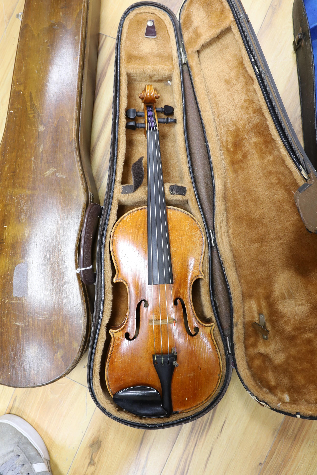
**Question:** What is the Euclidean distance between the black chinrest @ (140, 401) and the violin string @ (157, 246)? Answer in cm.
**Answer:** 25.4 centimetres

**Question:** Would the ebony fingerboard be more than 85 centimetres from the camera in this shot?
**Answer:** no

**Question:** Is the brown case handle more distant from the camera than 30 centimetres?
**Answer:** yes

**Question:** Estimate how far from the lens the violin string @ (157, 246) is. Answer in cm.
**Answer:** 50.9 centimetres

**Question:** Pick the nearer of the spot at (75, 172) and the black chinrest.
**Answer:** the black chinrest

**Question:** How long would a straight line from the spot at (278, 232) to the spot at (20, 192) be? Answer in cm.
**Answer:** 48.7 centimetres

